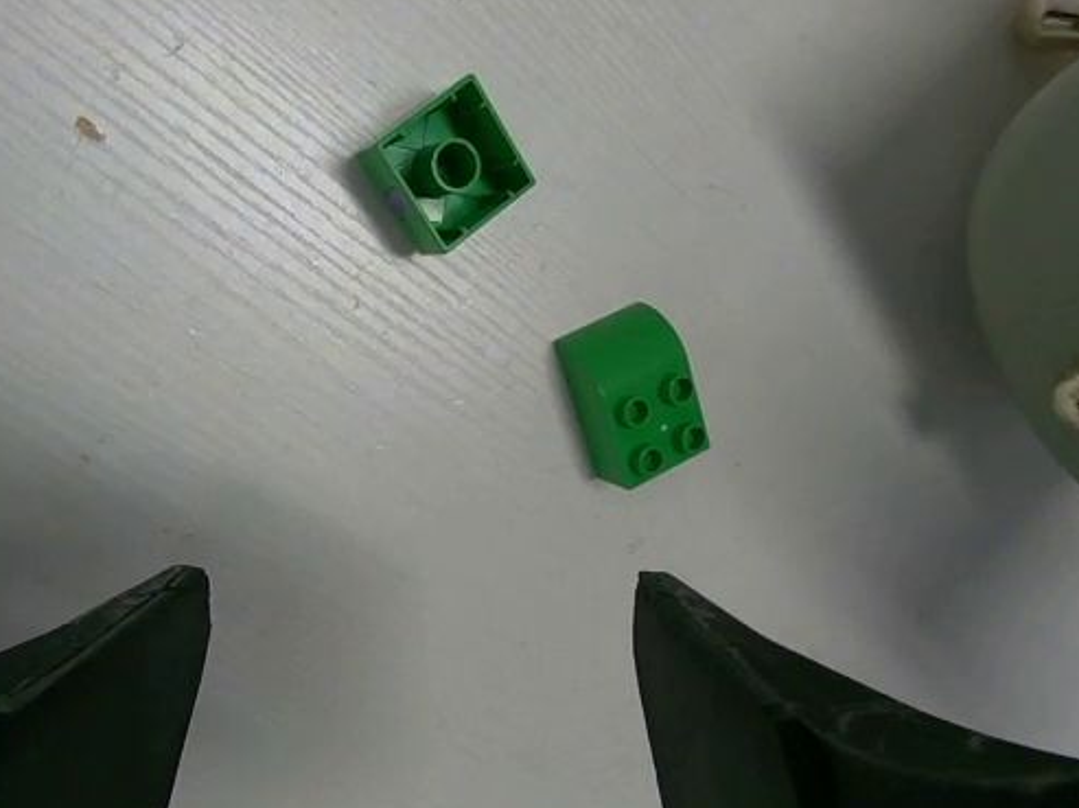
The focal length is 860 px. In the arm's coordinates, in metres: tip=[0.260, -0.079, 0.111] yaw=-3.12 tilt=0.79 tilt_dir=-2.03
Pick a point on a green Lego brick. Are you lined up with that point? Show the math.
Green Lego brick: at (447, 167)
Going straight down, the gripper lands at: (282, 486)
Gap right in the image ~ 0.043 m
Gap up in the image ~ 0.084 m
Image right, in the arm's axes = (cos(yaw), sin(yaw)) = (cos(-3.12), sin(-3.12)) = (-1.000, -0.022)
Image up, in the arm's axes = (-sin(yaw), cos(yaw)) = (0.022, -1.000)
Move = gap right * image right + gap up * image up = 0.043 * (-1.000, -0.022) + 0.084 * (0.022, -1.000) = (-0.041, -0.085) m
Target = tip + move = (0.260, -0.079) + (-0.041, -0.085) = (0.219, -0.164) m
Distance to move = sqrt((-0.041)**2 + (-0.085)**2) = 0.094 m
Lined up (within 0.02 m)? 0.094 >= 0.02, so no
